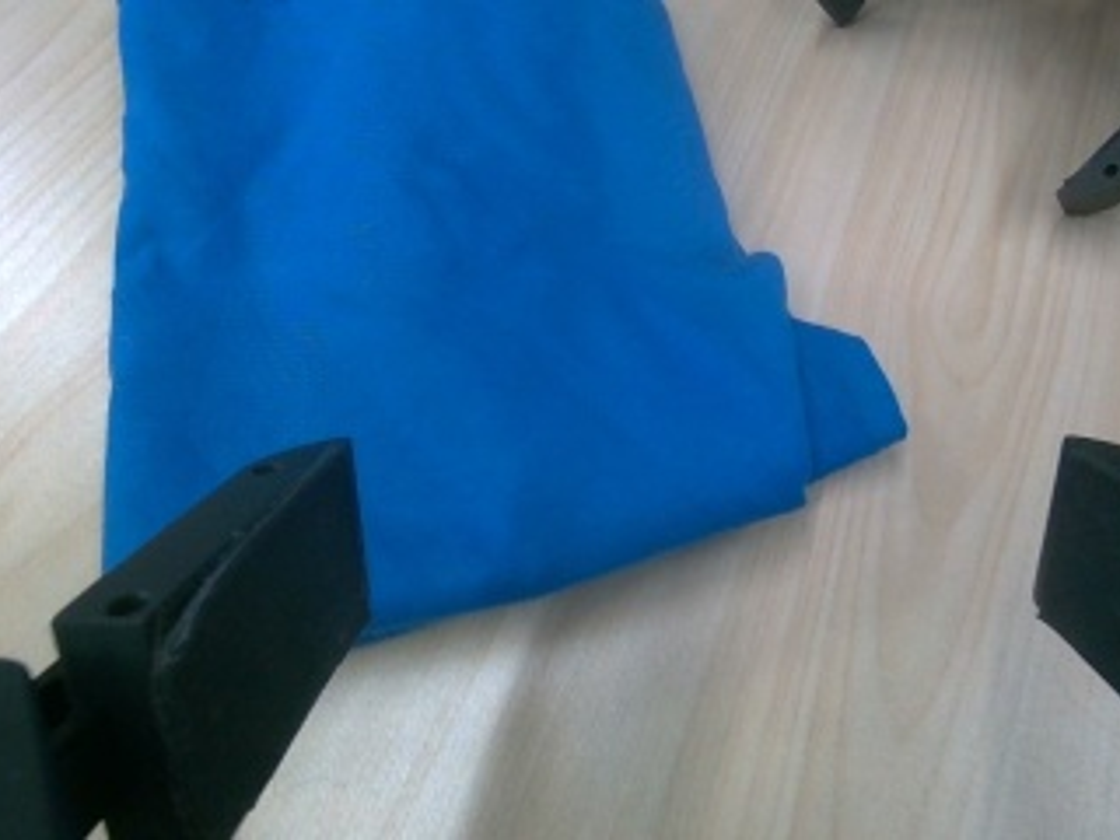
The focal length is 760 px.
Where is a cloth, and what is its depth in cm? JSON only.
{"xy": [446, 295], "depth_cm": 16.5}
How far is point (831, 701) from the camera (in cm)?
14.6
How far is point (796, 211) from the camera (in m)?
0.203
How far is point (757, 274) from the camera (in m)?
0.160
